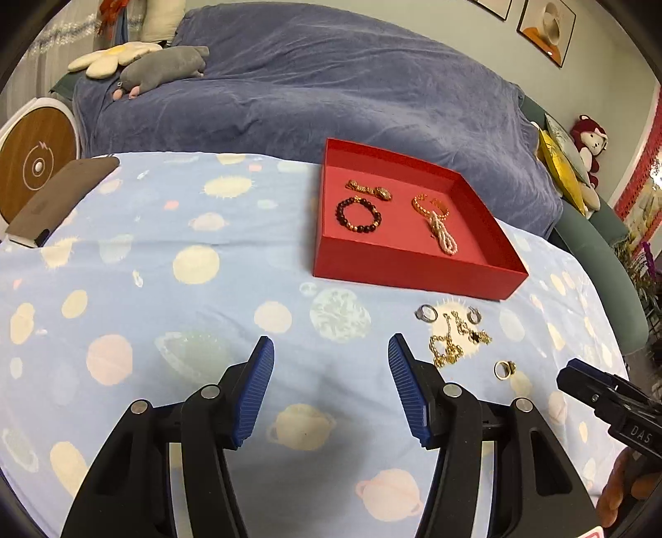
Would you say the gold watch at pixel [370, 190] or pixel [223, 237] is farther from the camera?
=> the gold watch at pixel [370, 190]
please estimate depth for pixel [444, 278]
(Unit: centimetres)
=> 23.4 cm
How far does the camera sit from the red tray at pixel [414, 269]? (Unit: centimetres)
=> 22.4 cm
